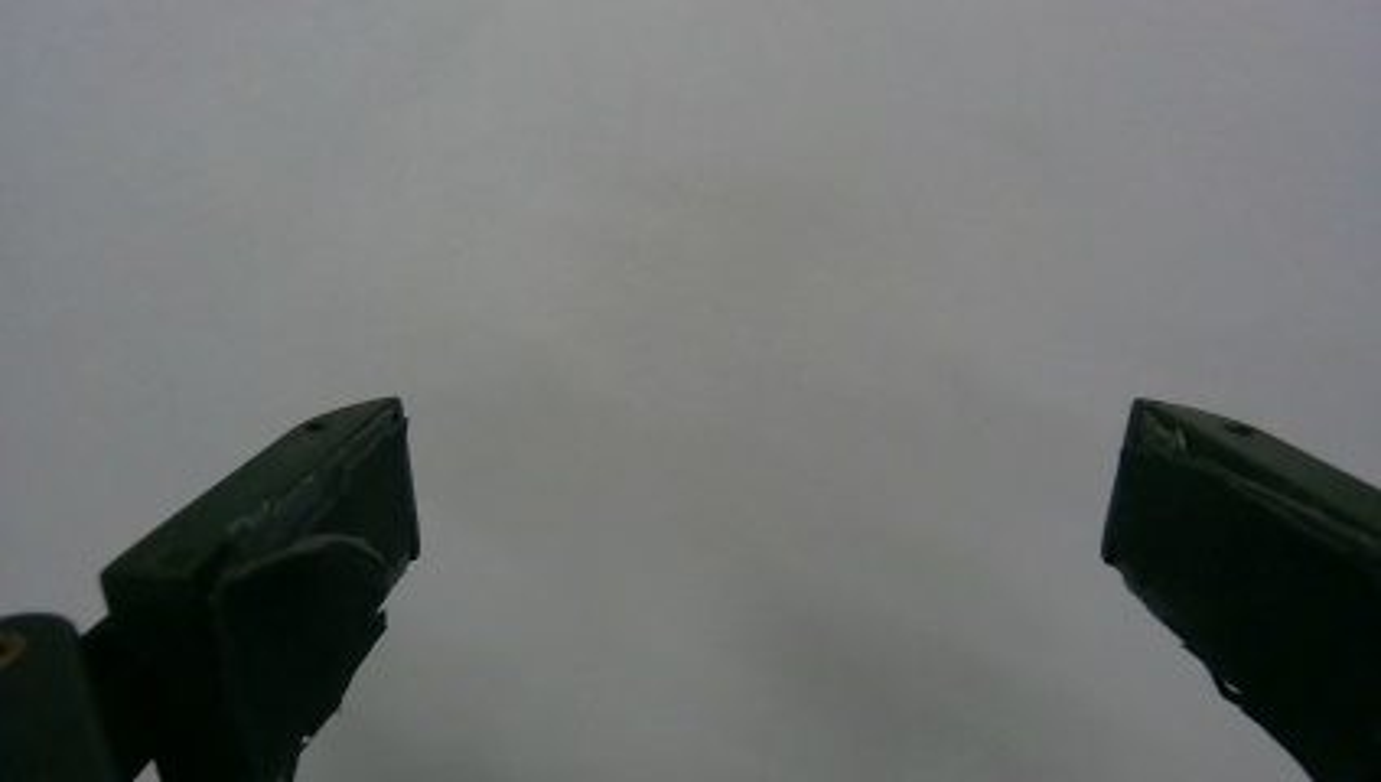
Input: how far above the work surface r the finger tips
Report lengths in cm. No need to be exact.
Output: 5
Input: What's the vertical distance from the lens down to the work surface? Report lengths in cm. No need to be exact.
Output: 16
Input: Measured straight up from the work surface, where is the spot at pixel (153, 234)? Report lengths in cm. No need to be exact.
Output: 0
